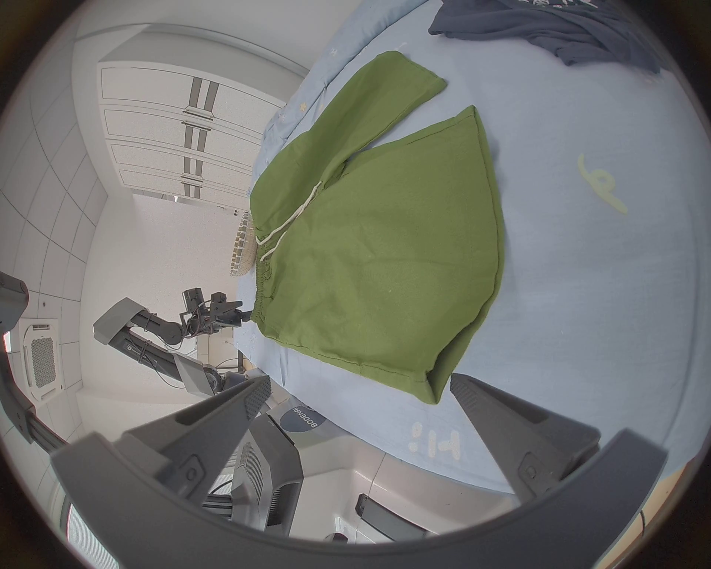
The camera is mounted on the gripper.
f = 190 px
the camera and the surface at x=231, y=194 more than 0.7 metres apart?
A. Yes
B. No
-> A
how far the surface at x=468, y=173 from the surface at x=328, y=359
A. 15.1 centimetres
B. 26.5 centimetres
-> B
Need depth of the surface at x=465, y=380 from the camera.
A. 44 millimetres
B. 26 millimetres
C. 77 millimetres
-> C
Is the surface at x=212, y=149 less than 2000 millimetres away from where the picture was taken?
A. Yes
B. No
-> A
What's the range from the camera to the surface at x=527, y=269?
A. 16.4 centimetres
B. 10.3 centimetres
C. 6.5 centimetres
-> B
